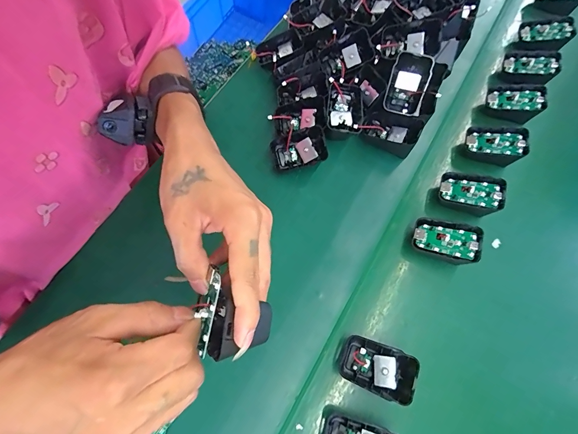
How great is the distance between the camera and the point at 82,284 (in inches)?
14.26

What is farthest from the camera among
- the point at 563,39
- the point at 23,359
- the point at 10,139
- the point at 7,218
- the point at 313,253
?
the point at 563,39

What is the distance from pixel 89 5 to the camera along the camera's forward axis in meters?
0.243

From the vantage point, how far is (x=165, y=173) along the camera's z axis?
8.86 inches

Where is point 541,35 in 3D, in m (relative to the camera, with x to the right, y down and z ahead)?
(0.390, -0.280, 0.483)

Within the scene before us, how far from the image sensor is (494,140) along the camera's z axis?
0.405 metres

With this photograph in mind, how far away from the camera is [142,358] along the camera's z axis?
175mm

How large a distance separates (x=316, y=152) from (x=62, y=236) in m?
0.290

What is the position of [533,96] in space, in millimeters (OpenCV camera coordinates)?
(334, -164, 428)

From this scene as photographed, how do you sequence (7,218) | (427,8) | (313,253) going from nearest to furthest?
(7,218) → (313,253) → (427,8)

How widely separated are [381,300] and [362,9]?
39.2cm

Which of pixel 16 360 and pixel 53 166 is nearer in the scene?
pixel 16 360

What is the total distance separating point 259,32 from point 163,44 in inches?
33.22

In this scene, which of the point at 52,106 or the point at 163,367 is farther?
the point at 52,106

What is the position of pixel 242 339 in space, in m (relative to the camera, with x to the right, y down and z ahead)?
(-0.029, 0.076, 0.196)

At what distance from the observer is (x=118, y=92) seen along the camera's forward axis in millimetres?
323

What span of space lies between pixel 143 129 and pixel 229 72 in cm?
74.6

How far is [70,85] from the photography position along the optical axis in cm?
24.0

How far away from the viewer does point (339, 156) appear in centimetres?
41.0

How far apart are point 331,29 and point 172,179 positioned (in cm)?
34.3

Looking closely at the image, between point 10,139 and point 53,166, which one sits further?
point 53,166

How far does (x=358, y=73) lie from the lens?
399mm

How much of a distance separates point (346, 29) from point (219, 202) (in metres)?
0.372
